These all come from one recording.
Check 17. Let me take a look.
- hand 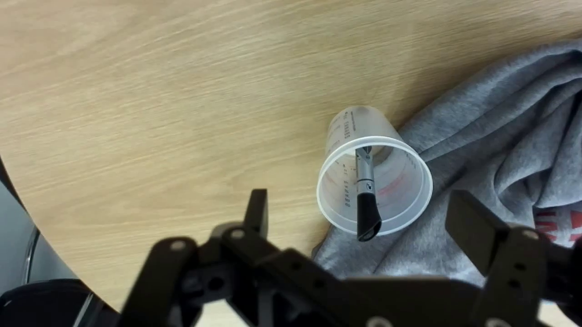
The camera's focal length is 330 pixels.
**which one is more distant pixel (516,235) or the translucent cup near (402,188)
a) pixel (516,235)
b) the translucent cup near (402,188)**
b) the translucent cup near (402,188)

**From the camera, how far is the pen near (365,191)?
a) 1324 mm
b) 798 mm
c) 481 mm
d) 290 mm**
d) 290 mm

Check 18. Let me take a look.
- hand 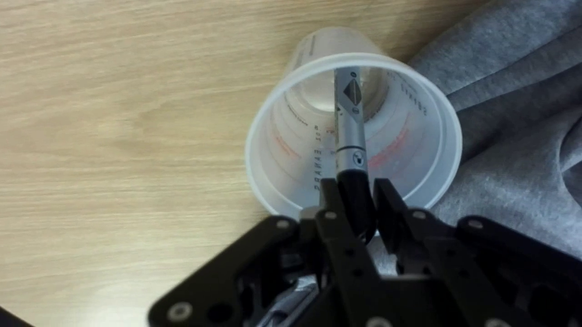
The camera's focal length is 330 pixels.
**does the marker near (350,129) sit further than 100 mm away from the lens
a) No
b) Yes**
b) Yes

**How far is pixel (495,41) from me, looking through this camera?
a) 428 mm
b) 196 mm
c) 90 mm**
b) 196 mm

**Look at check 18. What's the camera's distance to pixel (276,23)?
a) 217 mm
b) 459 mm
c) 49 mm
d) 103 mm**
a) 217 mm

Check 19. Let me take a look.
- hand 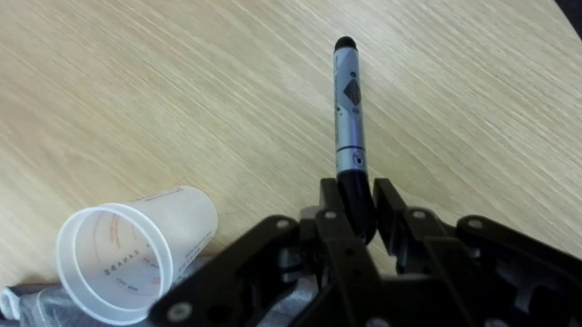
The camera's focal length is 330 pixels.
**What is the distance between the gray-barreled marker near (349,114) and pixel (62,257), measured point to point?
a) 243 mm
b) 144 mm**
a) 243 mm

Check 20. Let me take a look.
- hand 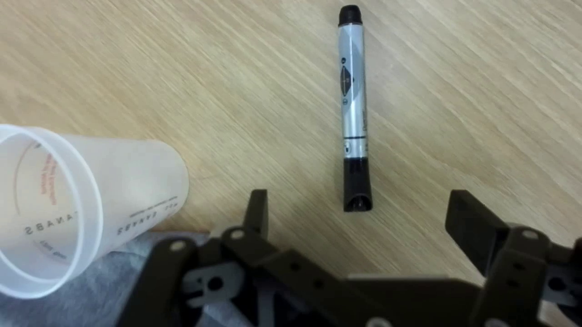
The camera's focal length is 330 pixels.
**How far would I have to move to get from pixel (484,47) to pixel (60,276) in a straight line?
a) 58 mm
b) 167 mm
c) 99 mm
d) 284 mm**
d) 284 mm

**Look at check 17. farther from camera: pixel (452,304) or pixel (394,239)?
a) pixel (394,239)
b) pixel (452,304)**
a) pixel (394,239)

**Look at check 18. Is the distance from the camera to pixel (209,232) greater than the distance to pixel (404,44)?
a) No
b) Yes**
b) Yes

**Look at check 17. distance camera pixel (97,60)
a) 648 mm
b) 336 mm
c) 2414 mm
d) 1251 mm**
b) 336 mm

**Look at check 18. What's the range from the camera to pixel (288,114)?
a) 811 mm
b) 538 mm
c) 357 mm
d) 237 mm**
d) 237 mm

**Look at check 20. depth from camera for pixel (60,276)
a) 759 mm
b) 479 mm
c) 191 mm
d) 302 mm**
c) 191 mm

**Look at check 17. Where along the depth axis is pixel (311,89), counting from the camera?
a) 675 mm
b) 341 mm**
b) 341 mm

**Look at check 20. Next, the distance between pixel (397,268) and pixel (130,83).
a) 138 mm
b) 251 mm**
b) 251 mm

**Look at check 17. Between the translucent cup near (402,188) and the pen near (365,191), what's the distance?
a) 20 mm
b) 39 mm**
b) 39 mm

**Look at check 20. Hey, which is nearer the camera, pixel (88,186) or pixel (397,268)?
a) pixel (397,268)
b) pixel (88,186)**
b) pixel (88,186)

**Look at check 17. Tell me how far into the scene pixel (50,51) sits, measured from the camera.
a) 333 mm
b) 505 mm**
a) 333 mm

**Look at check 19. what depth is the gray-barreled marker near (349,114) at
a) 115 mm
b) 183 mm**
b) 183 mm

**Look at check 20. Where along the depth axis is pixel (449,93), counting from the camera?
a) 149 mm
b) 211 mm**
b) 211 mm

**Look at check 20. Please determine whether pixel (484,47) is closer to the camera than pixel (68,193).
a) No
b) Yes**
b) Yes

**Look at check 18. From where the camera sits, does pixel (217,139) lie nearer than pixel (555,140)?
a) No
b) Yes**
a) No

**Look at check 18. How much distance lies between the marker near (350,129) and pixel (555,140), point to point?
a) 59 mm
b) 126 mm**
b) 126 mm

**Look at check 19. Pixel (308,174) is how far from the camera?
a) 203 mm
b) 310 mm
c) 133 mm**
b) 310 mm

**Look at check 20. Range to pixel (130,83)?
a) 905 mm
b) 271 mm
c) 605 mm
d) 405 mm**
b) 271 mm

